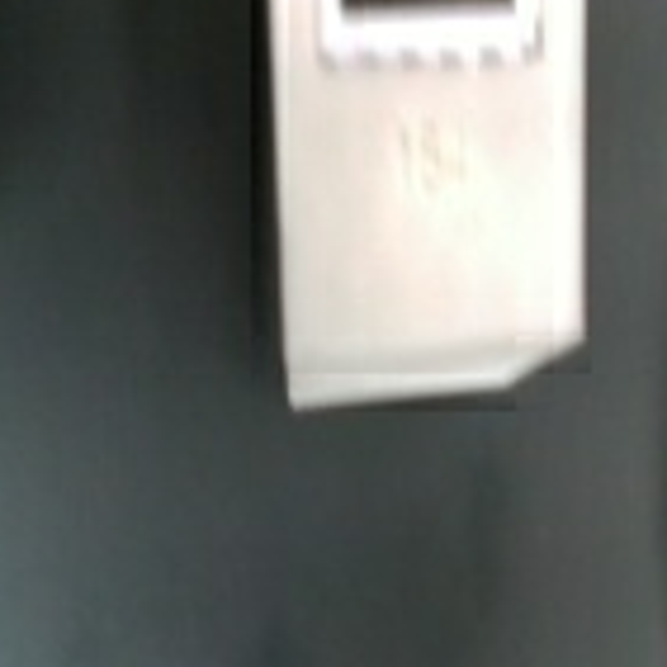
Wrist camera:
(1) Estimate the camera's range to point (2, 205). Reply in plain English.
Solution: 0.115 m.
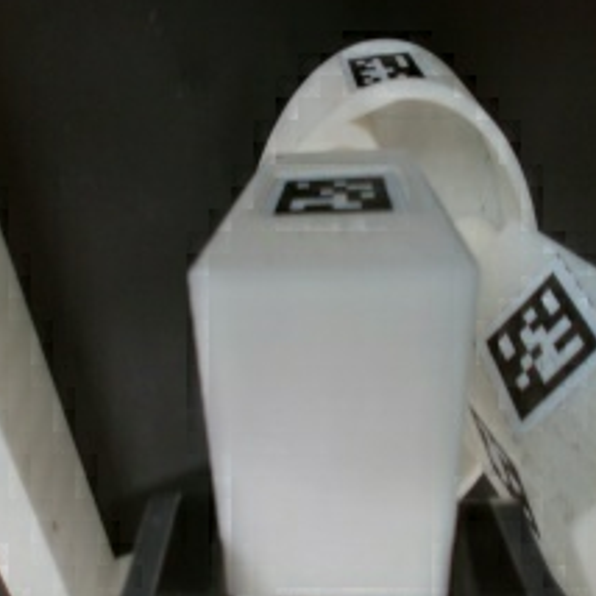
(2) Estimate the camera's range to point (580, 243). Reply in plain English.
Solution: 0.179 m.
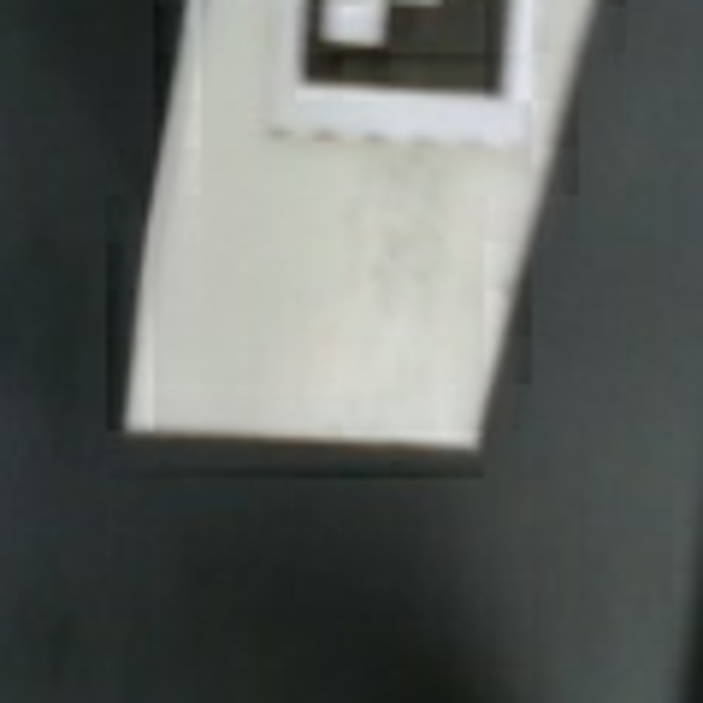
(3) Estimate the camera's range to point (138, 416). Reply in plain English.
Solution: 0.092 m.
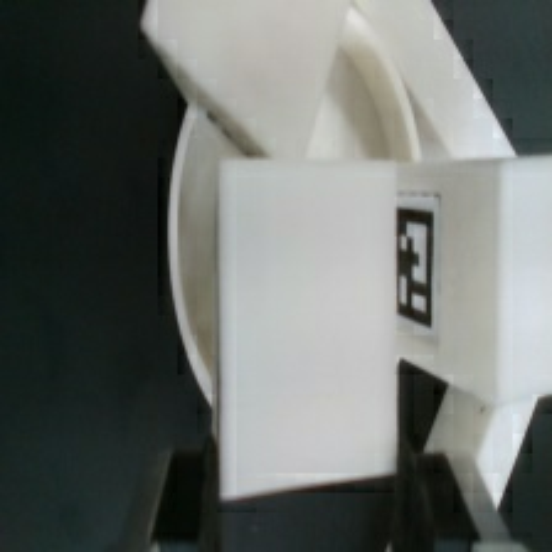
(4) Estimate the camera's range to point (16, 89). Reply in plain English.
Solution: 0.146 m.
